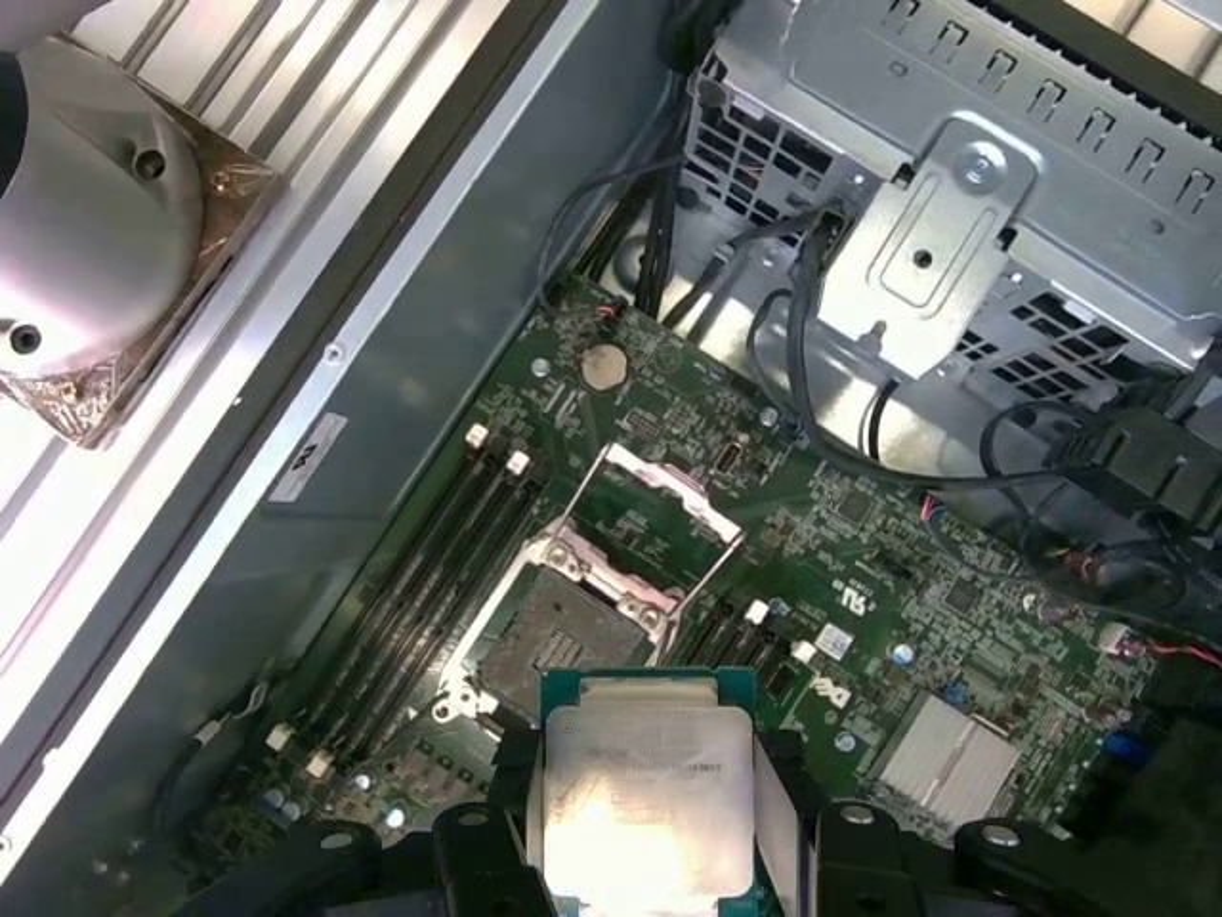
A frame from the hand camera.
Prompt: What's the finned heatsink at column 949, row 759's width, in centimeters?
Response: approx. 5.0 centimeters

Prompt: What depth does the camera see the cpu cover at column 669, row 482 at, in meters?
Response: approx. 0.324 meters

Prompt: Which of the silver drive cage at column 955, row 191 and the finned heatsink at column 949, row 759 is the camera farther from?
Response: the finned heatsink

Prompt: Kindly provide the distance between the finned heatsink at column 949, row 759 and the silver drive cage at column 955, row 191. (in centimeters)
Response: approx. 22.0 centimeters

